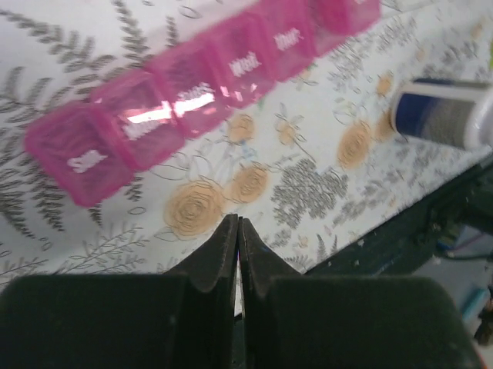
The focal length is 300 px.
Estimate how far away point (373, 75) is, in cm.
23.2
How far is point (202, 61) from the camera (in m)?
0.134
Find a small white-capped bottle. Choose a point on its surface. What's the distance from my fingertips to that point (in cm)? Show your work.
Where the fingertips would meet: at (237, 223), depth ≈ 14.9 cm
Small white-capped bottle: at (447, 115), depth ≈ 22.2 cm
Ahead = object depth - fingertip depth = 22.2 - 14.9 = 7.3 cm
Right of the fingertips ≈ 15.5 cm
Down from the fingertips ≈ -7.1 cm
Total distance = √(ahead² + right² + down²) = √(7.3² + 15.5² + (-7.1)²) = 18.5 cm
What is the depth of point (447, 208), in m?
0.406
